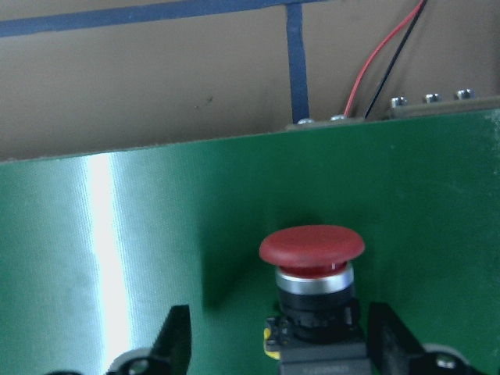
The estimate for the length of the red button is 41 millimetres.
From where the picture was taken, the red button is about 139 millimetres away.
